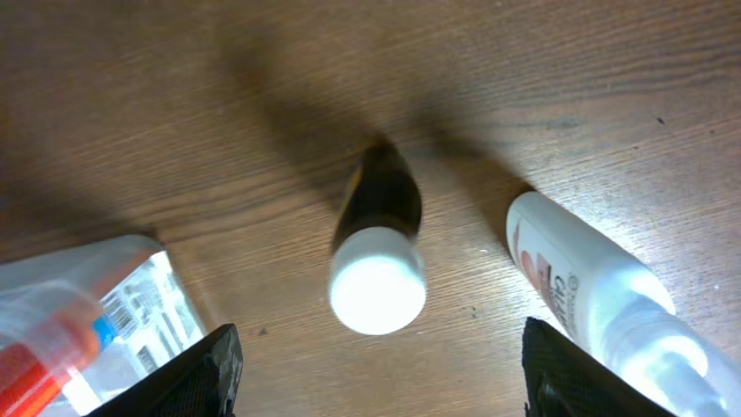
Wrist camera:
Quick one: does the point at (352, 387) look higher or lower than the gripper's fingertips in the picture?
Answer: In the picture, the point at (352, 387) appears lower than the gripper's fingertips.
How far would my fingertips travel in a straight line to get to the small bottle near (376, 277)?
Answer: It's 2.2 centimetres.
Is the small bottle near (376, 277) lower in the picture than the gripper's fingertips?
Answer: No.
